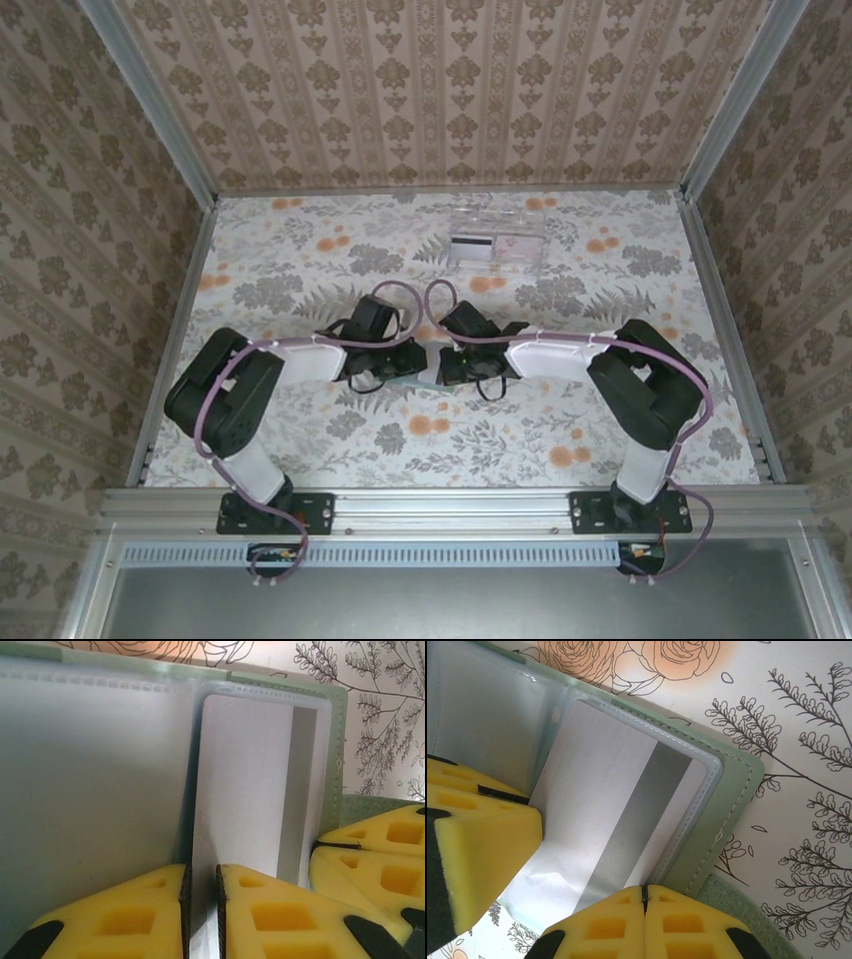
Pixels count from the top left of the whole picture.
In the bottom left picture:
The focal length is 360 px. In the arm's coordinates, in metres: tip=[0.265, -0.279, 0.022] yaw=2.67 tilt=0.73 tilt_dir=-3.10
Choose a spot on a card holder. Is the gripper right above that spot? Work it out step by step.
Card holder: pixel (83, 659)
Spot straight below the gripper: (198, 877)
Error right in the picture ≈ -0.027 m
Error up in the picture ≈ 0.056 m
Picture right, in the arm's axes = (cos(yaw), sin(yaw)) = (cos(2.67), sin(2.67)) = (-0.891, 0.454)
Picture up, in the arm's axes = (-sin(yaw), cos(yaw)) = (-0.454, -0.891)
Move = error right · picture right + error up · picture up = -0.027 · (-0.891, 0.454) + 0.056 · (-0.454, -0.891) = (-0.001, -0.062) m
Goal = tip + move = (0.265, -0.279) + (-0.001, -0.062) = (0.264, -0.341) m
Distance to move = √((-0.001)² + (-0.062)²) = 0.062 m
Lined up (within 0.02 m)? 0.062 ≥ 0.02, so no
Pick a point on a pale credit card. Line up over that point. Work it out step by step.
Pale credit card: pixel (243, 778)
Spot straight below the gripper: (198, 877)
Error right in the picture ≈ 0.016 m
Error up in the picture ≈ 0.025 m
Picture right, in the arm's axes = (cos(yaw), sin(yaw)) = (cos(2.67), sin(2.67)) = (-0.891, 0.454)
Picture up, in the arm's axes = (-sin(yaw), cos(yaw)) = (-0.454, -0.891)
Move = error right · picture right + error up · picture up = 0.016 · (-0.891, 0.454) + 0.025 · (-0.454, -0.891) = (-0.026, -0.015) m
Goal = tip + move = (0.265, -0.279) + (-0.026, -0.015) = (0.239, -0.294) m
Distance to move = √((-0.026)² + (-0.015)²) = 0.030 m
Already lined up (within 0.02 m)? 0.030 ≥ 0.02, so no
